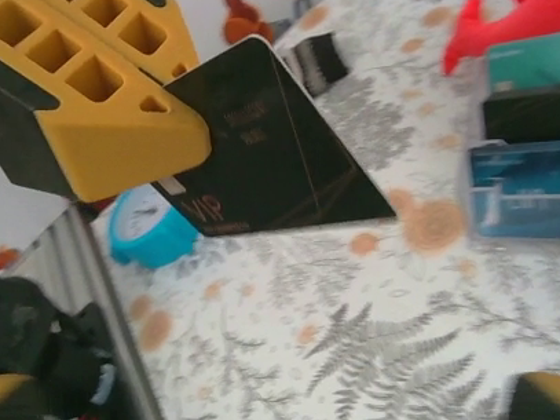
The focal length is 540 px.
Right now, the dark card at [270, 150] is 6.2cm from the gripper tips.
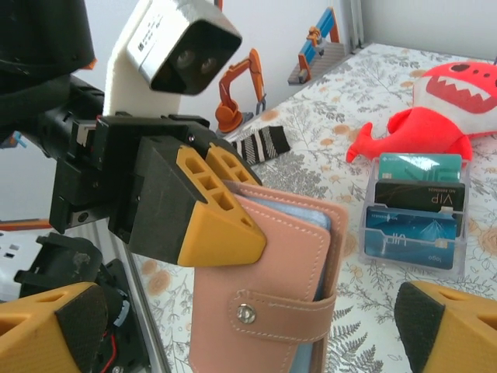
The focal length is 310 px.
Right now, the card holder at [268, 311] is 5.5cm from the gripper tips.
